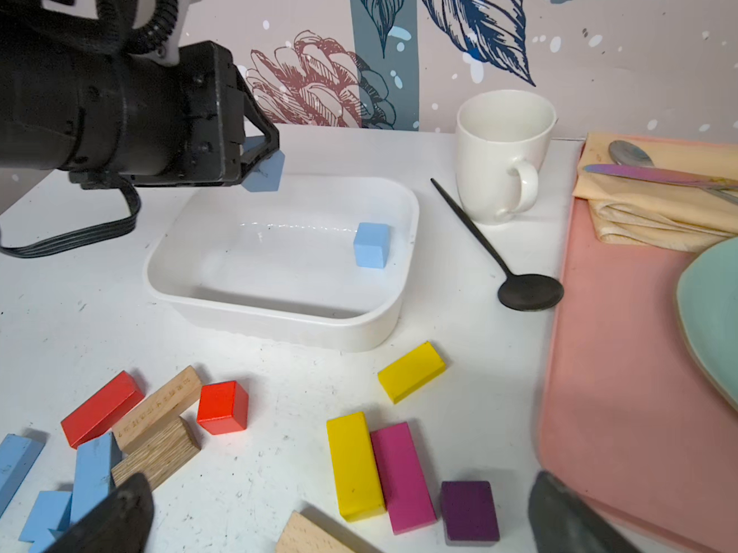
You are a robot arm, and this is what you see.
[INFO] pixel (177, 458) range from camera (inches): 11
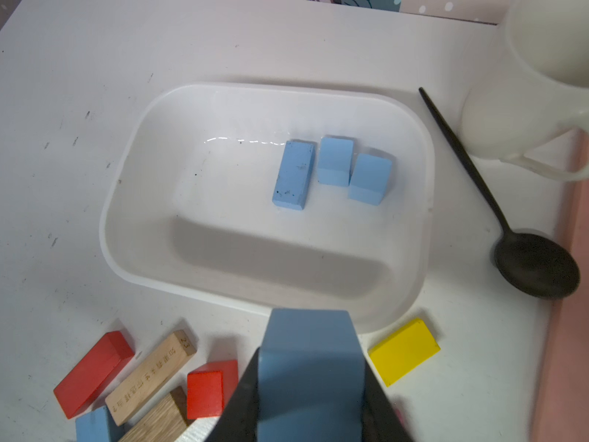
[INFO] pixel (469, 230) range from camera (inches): 8
